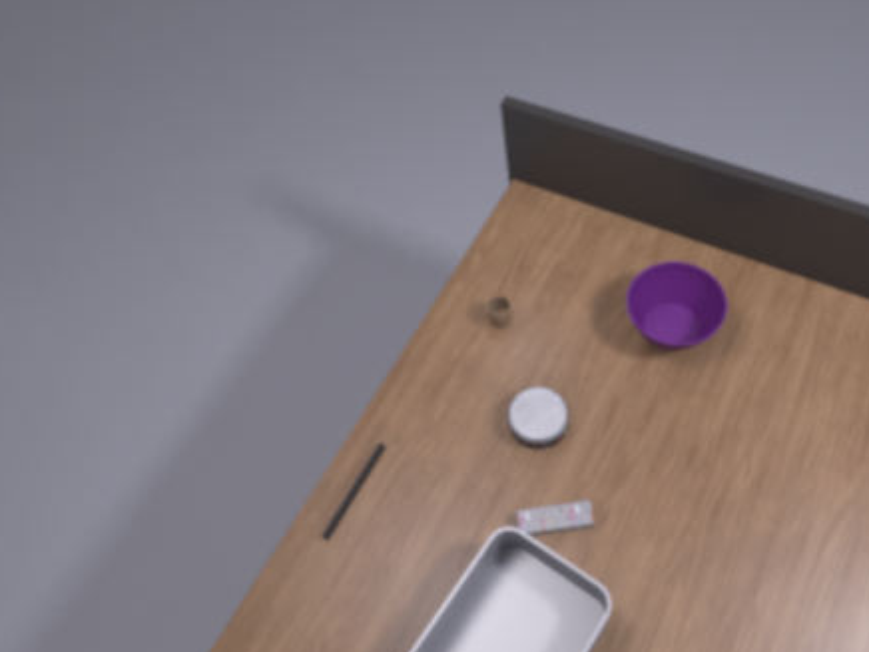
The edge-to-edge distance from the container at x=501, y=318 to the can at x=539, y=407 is 12.1 cm.
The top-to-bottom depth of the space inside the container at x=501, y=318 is 3.5 cm.
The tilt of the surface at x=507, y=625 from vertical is 90°.
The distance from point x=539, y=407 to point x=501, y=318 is 15.7 cm.
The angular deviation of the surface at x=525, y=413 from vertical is 90°.
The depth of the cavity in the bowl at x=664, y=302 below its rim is 6.7 cm.
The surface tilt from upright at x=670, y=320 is 90°.
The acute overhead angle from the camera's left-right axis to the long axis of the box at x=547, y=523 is 4°.
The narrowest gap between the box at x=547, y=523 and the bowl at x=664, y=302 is 23.7 cm.
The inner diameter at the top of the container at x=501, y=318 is 3.4 cm.
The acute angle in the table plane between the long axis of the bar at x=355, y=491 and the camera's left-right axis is 60°.
